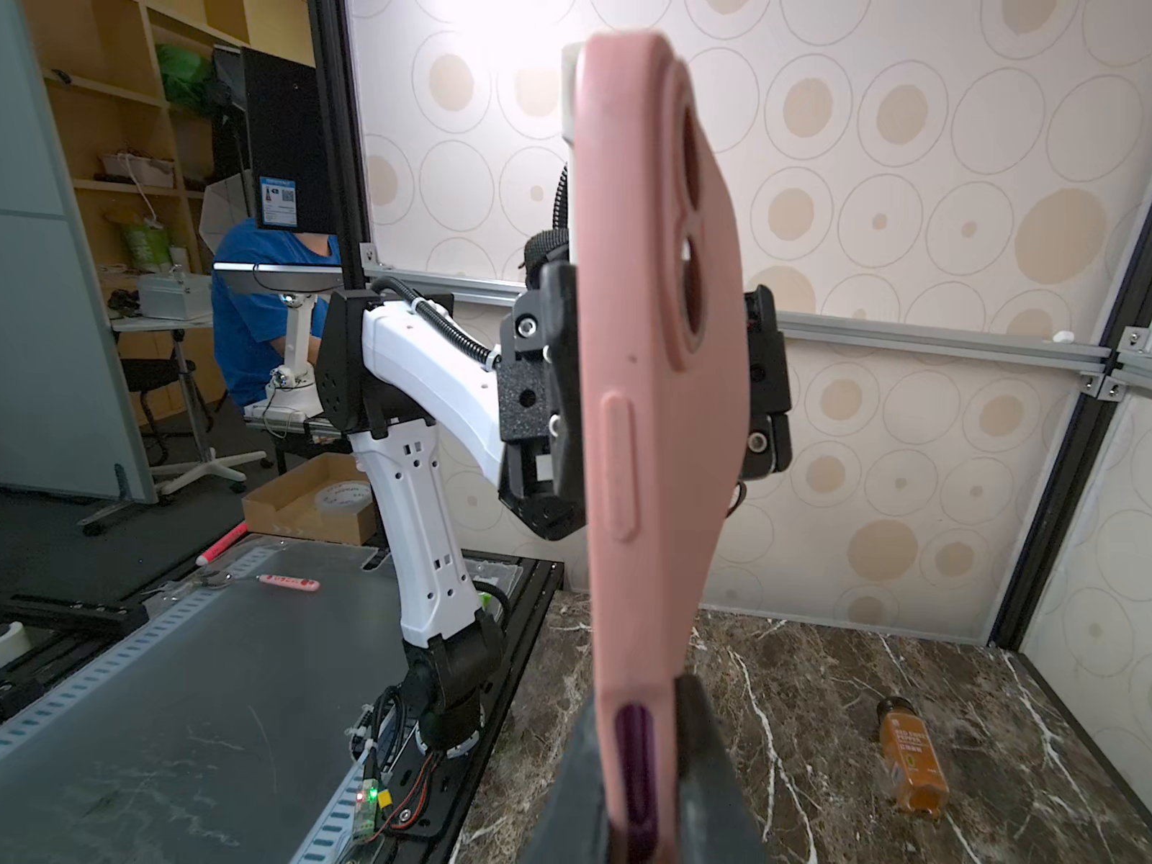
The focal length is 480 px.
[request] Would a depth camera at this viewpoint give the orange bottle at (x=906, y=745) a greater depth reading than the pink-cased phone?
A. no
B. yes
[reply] B
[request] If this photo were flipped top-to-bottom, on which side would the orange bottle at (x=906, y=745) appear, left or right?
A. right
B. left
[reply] A
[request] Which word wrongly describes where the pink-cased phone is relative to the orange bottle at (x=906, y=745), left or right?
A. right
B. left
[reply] A
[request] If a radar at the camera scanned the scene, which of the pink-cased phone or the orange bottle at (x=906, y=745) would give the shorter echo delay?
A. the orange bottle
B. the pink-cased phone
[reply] B
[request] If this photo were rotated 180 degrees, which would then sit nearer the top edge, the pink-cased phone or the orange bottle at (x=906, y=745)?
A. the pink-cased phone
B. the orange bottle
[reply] B
